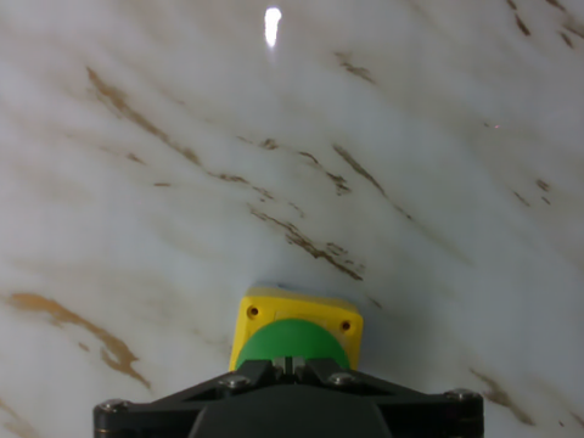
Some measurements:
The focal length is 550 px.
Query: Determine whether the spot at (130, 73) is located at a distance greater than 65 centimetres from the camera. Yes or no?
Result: No
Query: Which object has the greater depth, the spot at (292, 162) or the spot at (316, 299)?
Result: The spot at (292, 162)
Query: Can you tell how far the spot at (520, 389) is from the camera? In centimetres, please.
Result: 35.8 centimetres
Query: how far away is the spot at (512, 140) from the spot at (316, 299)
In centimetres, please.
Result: 16.8 centimetres
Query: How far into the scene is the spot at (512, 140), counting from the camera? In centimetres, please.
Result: 35.4 centimetres
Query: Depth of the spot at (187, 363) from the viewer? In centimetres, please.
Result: 35.9 centimetres
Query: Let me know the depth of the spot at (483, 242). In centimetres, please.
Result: 35.6 centimetres
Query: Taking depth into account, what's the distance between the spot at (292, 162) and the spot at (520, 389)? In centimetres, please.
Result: 20.9 centimetres
